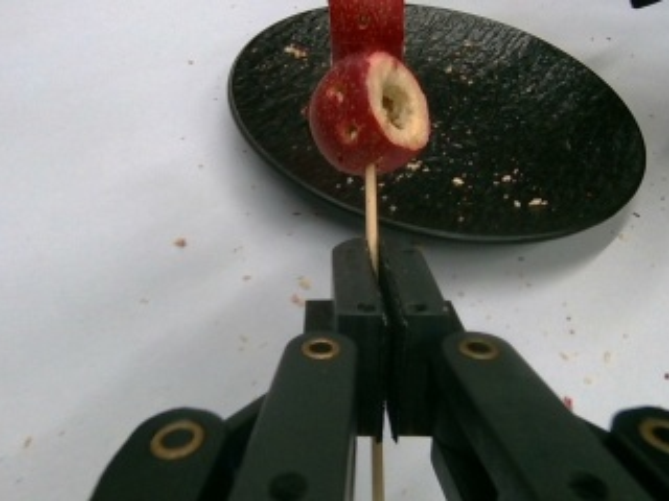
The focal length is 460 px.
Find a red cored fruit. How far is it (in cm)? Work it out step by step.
Location: (366, 109)
Edges: (344, 60), (391, 169)
Span in pixels = √((391 − 344)² + (169 − 60)²) = 119 px
Actual span ≈ 2.4 cm
Depth = focal length × actual span ÷ span in pixels = 460 × 2.4 ÷ 119 = 9.3 cm
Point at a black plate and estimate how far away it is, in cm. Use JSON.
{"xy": [527, 170], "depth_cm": 21.6}
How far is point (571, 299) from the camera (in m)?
0.182
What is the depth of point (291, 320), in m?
0.164
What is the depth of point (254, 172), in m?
0.214
